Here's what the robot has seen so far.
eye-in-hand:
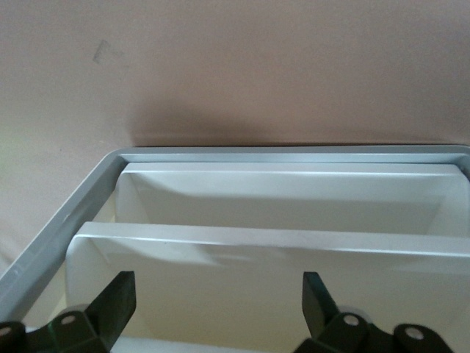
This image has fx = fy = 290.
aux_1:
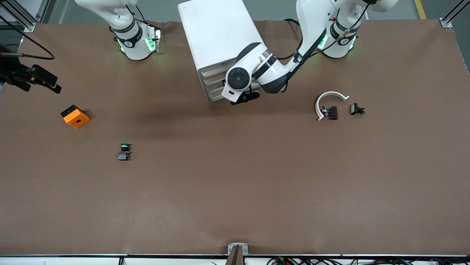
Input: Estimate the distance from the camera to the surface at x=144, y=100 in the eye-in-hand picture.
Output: 21.9 cm
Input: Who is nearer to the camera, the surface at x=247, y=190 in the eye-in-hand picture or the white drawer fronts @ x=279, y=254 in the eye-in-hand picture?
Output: the white drawer fronts @ x=279, y=254 in the eye-in-hand picture
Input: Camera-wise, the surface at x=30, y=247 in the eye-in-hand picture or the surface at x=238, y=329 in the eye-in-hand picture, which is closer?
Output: the surface at x=30, y=247 in the eye-in-hand picture
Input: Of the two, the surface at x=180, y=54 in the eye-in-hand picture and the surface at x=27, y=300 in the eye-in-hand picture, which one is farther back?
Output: the surface at x=180, y=54 in the eye-in-hand picture
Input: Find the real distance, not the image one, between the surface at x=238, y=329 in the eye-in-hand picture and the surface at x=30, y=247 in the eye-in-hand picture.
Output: 17.2 cm
